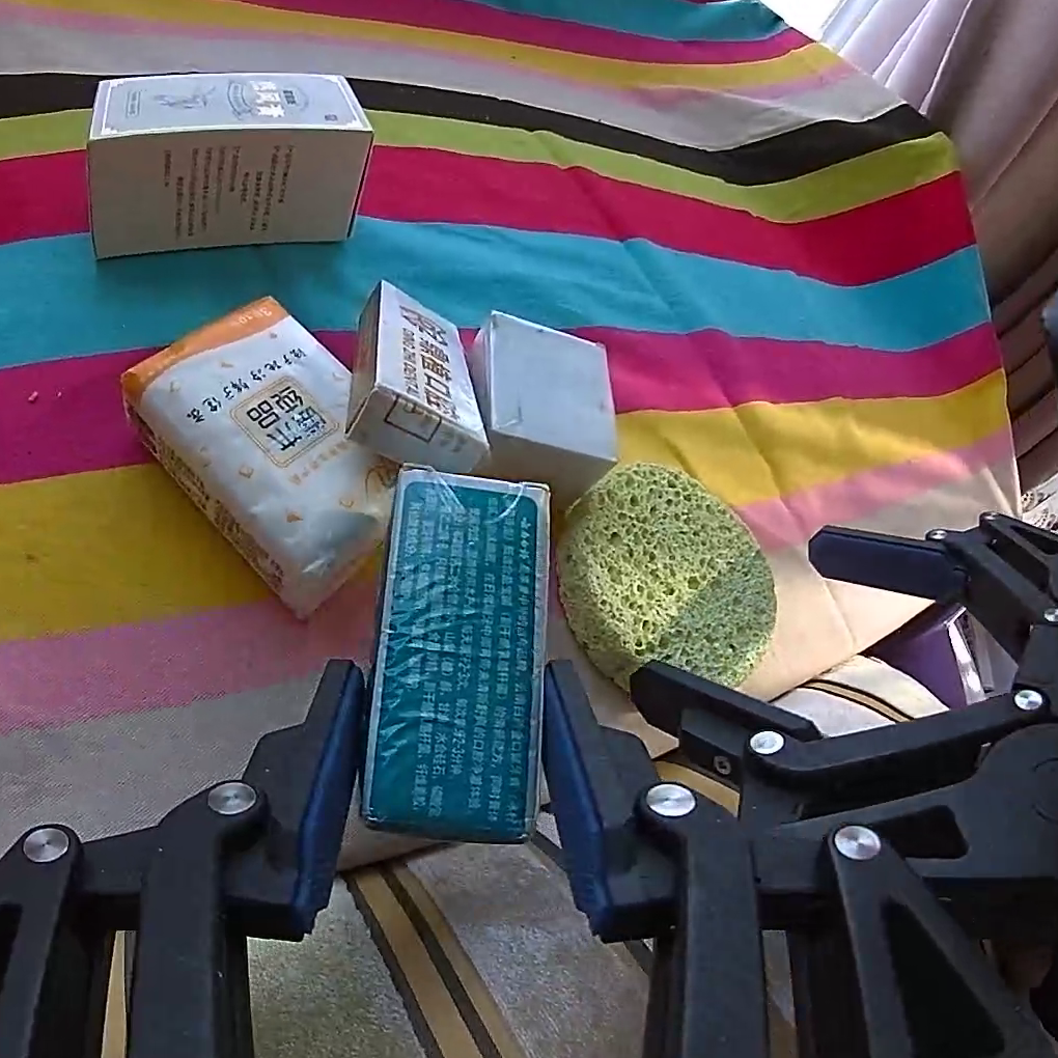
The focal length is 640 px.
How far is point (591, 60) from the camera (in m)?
0.455
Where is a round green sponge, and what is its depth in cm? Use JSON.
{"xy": [667, 577], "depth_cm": 18.5}
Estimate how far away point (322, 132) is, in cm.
18.1
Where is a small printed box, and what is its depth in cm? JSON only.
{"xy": [466, 577], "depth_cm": 11.7}
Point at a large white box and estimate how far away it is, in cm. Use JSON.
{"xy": [195, 160], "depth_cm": 17.1}
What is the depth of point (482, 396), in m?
0.172
